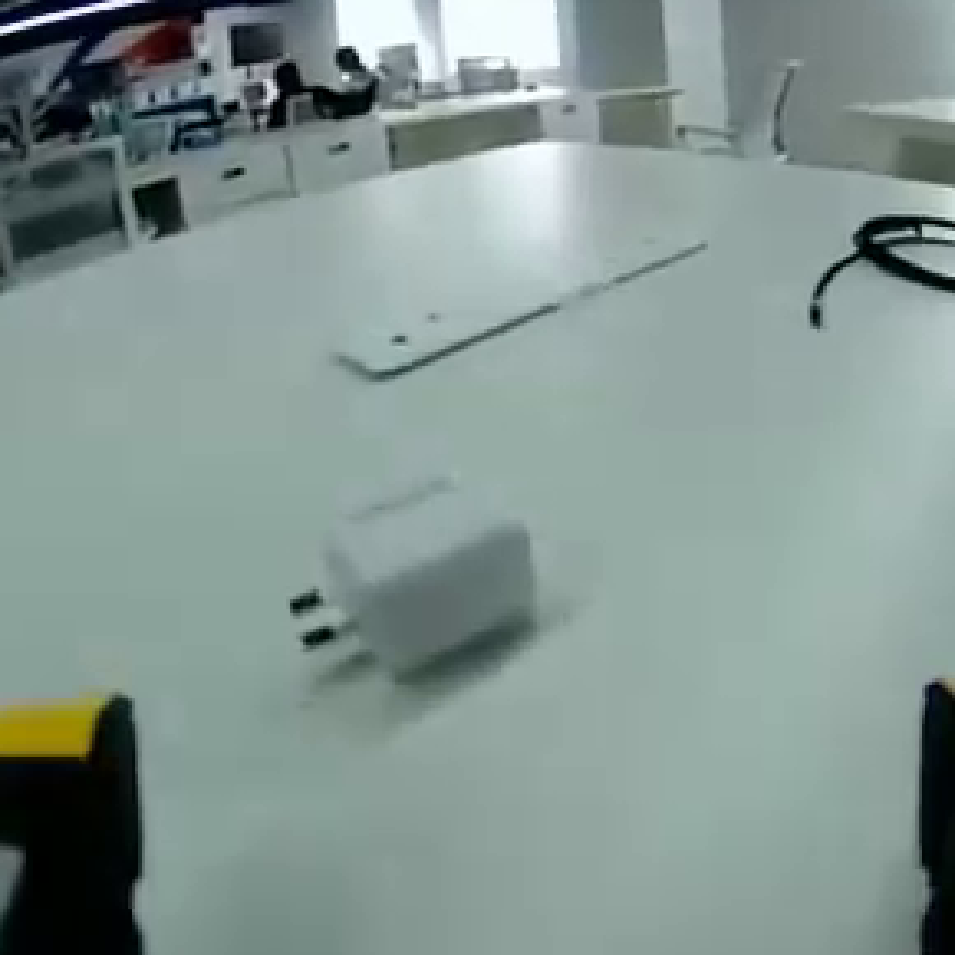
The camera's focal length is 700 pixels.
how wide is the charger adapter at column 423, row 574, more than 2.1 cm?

yep

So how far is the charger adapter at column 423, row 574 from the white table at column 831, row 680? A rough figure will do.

Between the charger adapter at column 423, row 574 and the white table at column 831, row 680, the distance is 11 cm.

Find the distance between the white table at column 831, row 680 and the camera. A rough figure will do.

From the look of it, the white table at column 831, row 680 is 15 cm from the camera.

